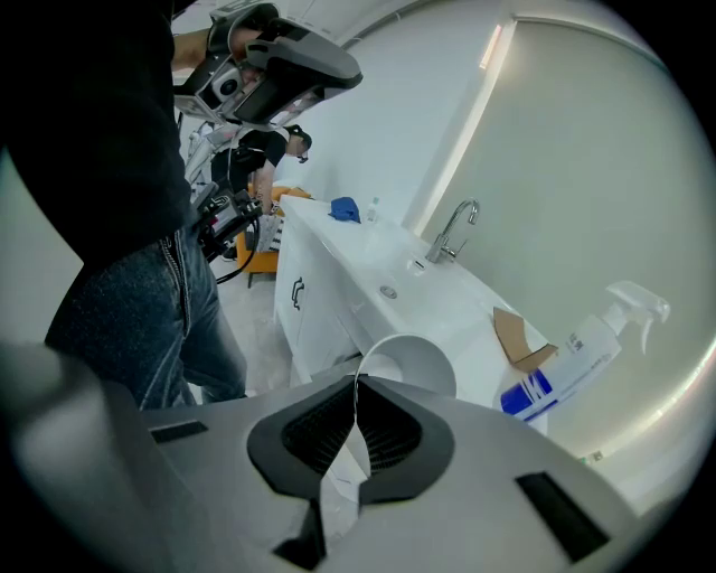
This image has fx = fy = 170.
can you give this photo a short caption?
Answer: people working around a white sink counter
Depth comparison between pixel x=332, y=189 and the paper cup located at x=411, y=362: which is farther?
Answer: pixel x=332, y=189
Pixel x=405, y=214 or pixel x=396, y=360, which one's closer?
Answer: pixel x=396, y=360
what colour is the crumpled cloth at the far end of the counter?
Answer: the crumpled cloth is blue.
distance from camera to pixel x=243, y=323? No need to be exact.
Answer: 96 cm
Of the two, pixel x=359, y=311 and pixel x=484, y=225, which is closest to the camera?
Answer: pixel x=359, y=311
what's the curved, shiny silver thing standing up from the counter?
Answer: it's a tap for the sink.
